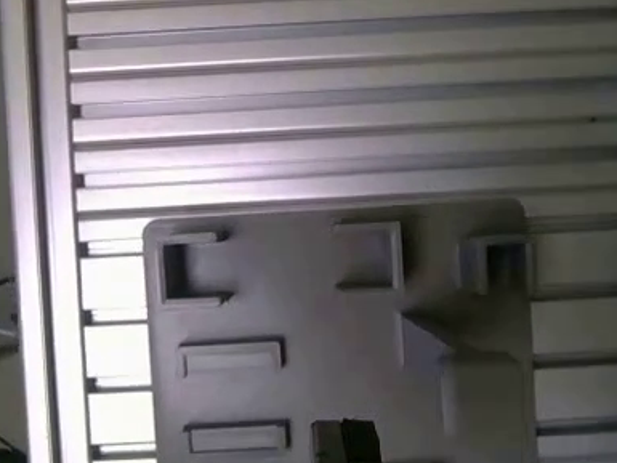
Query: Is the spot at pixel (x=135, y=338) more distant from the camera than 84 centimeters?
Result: no
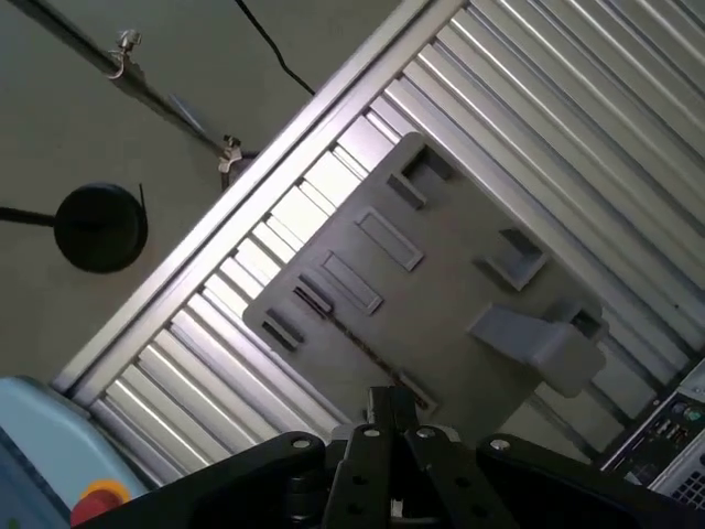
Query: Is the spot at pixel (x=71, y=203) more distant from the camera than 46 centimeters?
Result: yes
